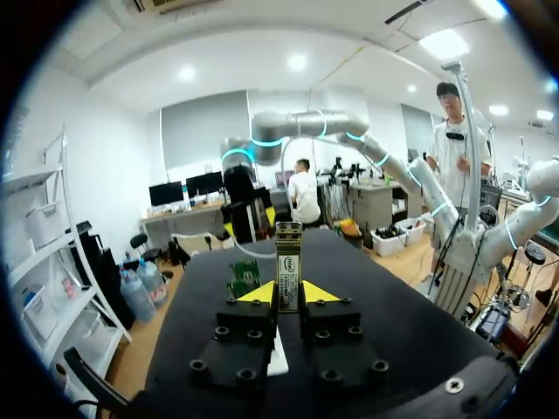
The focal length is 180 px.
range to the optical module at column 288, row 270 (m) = 0.11
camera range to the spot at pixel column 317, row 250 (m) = 0.71
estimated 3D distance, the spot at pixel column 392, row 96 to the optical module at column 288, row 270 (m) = 4.66
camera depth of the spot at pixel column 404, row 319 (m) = 0.30
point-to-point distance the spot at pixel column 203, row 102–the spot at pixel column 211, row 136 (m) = 0.71
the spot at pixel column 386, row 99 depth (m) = 3.34
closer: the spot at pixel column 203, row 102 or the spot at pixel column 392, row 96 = spot at pixel column 203, row 102
